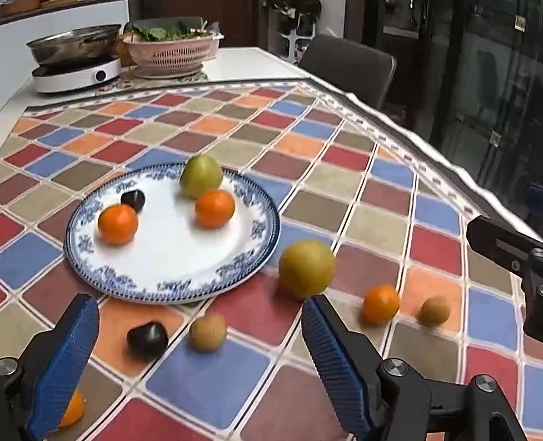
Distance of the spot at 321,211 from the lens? around 39.2 centimeters
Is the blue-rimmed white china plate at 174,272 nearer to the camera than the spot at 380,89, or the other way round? the blue-rimmed white china plate at 174,272
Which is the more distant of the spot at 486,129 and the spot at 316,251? the spot at 486,129
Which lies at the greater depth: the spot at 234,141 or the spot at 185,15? the spot at 185,15
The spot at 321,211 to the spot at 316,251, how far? around 12.7 centimeters
